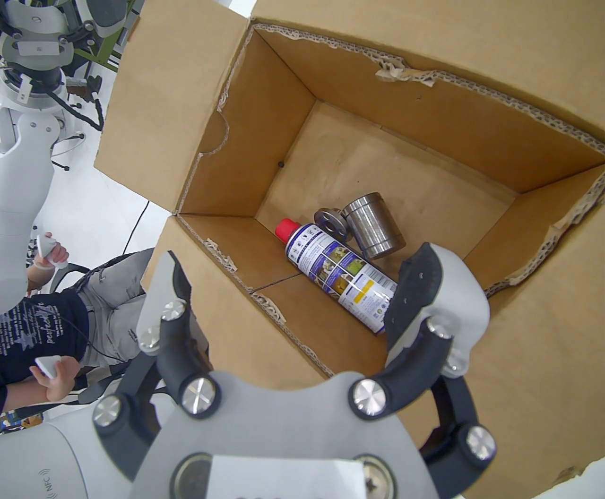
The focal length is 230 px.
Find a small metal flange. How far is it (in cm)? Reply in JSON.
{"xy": [333, 222], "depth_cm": 30.1}
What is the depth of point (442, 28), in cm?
12.7
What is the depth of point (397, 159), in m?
0.29
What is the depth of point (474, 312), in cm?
7.1
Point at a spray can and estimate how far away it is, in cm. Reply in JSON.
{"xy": [340, 269], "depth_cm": 27.3}
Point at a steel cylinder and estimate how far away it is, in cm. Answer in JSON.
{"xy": [373, 232], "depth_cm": 26.6}
